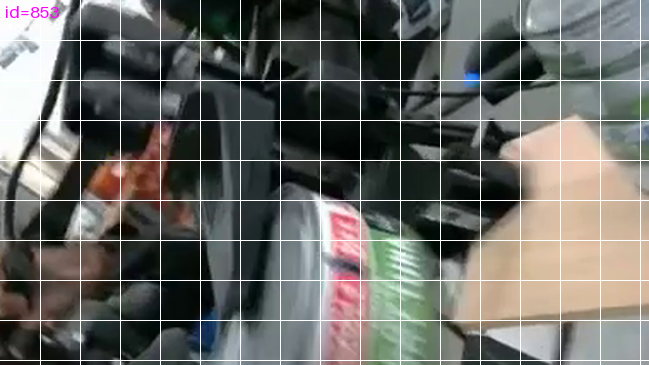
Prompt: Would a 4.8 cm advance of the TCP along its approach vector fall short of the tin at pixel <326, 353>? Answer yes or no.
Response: No

